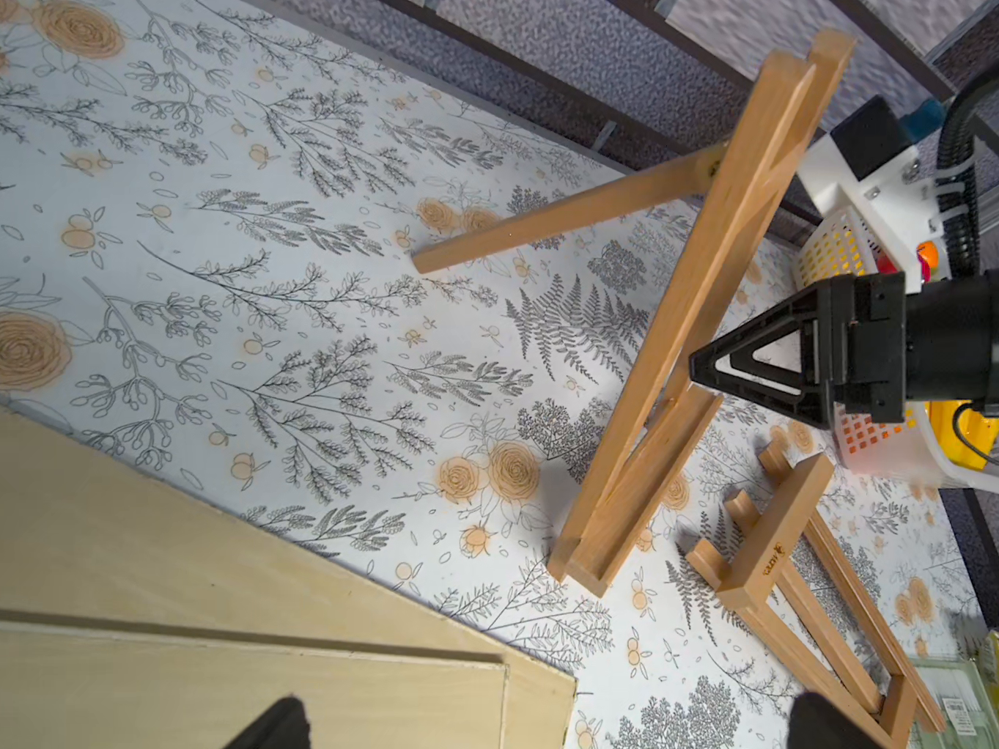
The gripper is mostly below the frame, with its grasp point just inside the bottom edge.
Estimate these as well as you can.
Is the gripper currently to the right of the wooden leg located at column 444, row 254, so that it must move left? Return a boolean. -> True
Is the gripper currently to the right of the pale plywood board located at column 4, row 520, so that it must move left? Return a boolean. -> True
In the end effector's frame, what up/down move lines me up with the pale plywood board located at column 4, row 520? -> 3.3 cm down.
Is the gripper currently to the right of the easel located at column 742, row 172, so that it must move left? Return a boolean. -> False
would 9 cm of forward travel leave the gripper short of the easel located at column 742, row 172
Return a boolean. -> True
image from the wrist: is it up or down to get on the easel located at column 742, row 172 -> Up.
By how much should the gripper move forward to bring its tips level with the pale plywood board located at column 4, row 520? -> 10.6 cm.
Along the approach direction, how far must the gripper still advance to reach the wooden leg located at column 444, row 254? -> 29.4 cm.
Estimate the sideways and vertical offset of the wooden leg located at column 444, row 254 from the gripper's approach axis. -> 6.7 cm left; 3.9 cm up.
